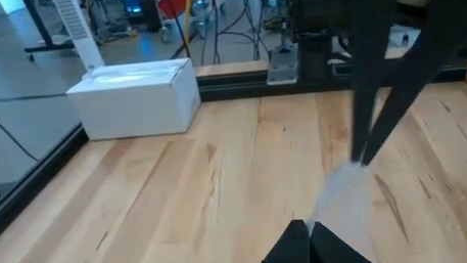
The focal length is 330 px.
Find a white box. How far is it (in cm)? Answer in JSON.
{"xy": [136, 99], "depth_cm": 46.6}
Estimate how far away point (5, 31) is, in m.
4.442
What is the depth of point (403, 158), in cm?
39.2
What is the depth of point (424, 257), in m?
0.281
